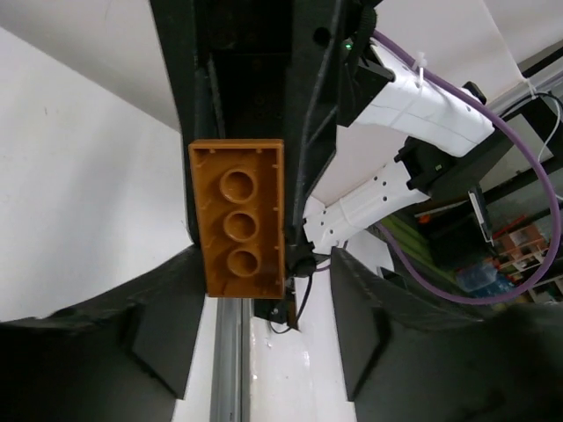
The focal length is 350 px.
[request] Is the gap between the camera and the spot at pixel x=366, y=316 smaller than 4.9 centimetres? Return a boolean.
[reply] False
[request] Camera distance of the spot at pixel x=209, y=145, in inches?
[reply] ~4.6 inches
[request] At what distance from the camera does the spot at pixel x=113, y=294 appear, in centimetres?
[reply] ~8.8 centimetres
